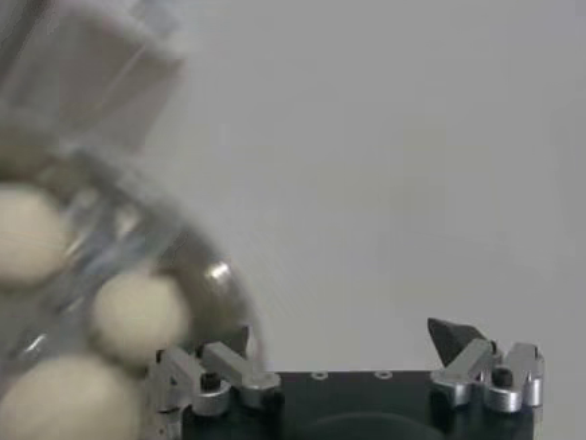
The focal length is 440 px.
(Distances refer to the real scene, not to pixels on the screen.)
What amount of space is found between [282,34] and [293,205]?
292 millimetres

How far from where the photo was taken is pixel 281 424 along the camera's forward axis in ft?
0.459

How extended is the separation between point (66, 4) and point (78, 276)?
1.719 feet

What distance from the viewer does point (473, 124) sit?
0.491 m

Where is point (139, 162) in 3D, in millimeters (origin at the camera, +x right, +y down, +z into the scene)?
(-292, -110, 866)

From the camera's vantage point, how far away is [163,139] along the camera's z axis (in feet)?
2.751

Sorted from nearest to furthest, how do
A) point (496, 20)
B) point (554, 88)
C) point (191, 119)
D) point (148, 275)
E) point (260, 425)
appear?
1. point (260, 425)
2. point (148, 275)
3. point (554, 88)
4. point (496, 20)
5. point (191, 119)

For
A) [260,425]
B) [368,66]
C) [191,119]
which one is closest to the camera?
[260,425]

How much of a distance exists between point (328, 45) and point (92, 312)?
489 mm

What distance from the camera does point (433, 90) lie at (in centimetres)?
53.2

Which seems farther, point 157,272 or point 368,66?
point 368,66

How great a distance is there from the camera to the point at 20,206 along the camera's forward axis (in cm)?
32.4

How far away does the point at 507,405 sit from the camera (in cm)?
14.2

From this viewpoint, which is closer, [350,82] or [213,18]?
[350,82]

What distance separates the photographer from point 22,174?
14.40 inches

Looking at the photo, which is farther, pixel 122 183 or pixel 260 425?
pixel 122 183

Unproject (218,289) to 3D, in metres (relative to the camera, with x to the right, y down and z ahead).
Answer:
(-0.064, 0.060, 0.386)

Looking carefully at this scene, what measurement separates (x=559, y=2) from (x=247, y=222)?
47.3 cm

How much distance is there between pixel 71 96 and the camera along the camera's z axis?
3.572ft

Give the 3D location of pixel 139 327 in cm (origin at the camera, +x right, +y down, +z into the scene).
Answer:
(-11.9, 8.3, 34.9)

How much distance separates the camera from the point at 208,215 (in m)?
0.716

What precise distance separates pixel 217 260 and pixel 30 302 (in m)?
0.144

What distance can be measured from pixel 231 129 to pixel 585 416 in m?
0.600
